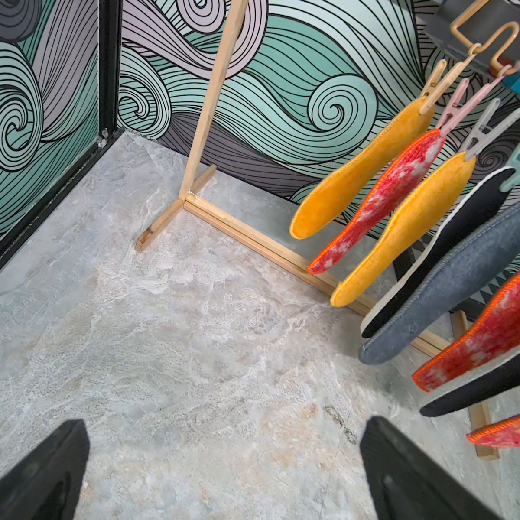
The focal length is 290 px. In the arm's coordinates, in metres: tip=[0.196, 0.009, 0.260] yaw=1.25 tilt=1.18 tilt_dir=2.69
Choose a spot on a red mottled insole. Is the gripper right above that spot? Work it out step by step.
Red mottled insole: at (506, 326)
Going straight down, the gripper lands at: (142, 491)
Offset right in the picture ~ 0.340 m
Offset up in the picture ~ 0.128 m
Picture right, in the arm's axes = (cos(yaw), sin(yaw)) = (cos(1.25), sin(1.25)) = (0.315, 0.949)
Picture up, in the arm's axes = (-sin(yaw), cos(yaw)) = (-0.949, 0.315)
Move = offset right * picture right + offset up * picture up = 0.340 * (0.315, 0.949) + 0.128 * (-0.949, 0.315) = (-0.014, 0.363) m
Goal = tip + move = (0.196, 0.009) + (-0.014, 0.363) = (0.182, 0.372) m
Distance to move = sqrt((-0.014)**2 + 0.363**2) = 0.363 m
Lined up (within 0.02 m)? 0.363 >= 0.02, so no
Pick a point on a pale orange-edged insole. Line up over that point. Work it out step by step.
Pale orange-edged insole: at (434, 196)
Going straight down, the gripper lands at: (142, 491)
Offset right in the picture ~ 0.271 m
Offset up in the picture ~ 0.254 m
Picture right, in the arm's axes = (cos(yaw), sin(yaw)) = (cos(1.25), sin(1.25)) = (0.315, 0.949)
Picture up, in the arm's axes = (-sin(yaw), cos(yaw)) = (-0.949, 0.315)
Move = offset right * picture right + offset up * picture up = 0.271 * (0.315, 0.949) + 0.254 * (-0.949, 0.315) = (-0.156, 0.337) m
Goal = tip + move = (0.196, 0.009) + (-0.156, 0.337) = (0.040, 0.346) m
Distance to move = sqrt((-0.156)**2 + 0.337**2) = 0.371 m
Lined up already (within 0.02 m)? 0.371 >= 0.02, so no
